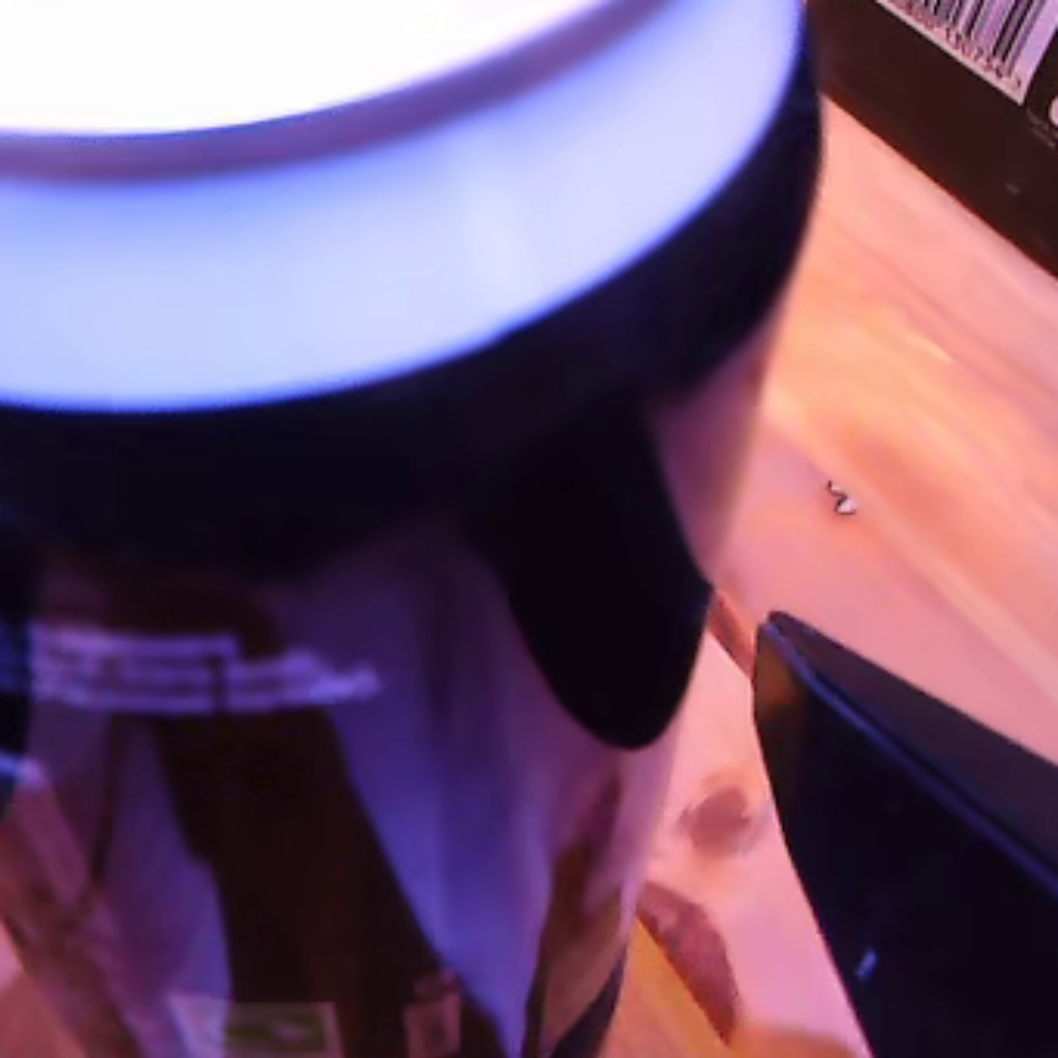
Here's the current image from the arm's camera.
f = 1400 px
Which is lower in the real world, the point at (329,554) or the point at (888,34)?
The point at (888,34)
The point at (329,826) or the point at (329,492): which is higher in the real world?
The point at (329,492)
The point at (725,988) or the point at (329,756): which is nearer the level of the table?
The point at (725,988)
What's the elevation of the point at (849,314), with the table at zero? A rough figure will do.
Approximately 0 millimetres
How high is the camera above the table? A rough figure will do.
Approximately 258 millimetres
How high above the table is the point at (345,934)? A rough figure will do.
Approximately 169 millimetres
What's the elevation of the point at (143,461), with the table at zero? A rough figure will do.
Approximately 214 millimetres
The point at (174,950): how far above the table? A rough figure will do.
Approximately 168 millimetres
